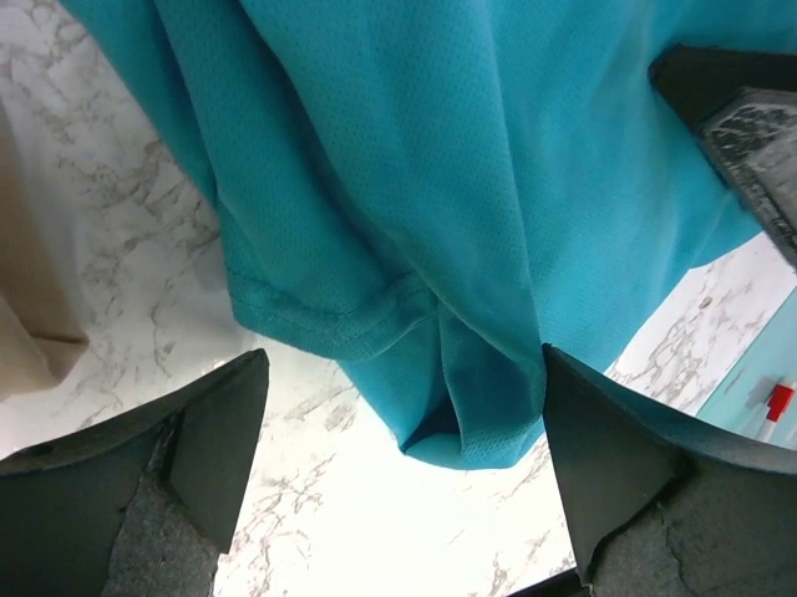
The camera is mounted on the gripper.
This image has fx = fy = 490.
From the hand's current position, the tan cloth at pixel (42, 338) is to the left.
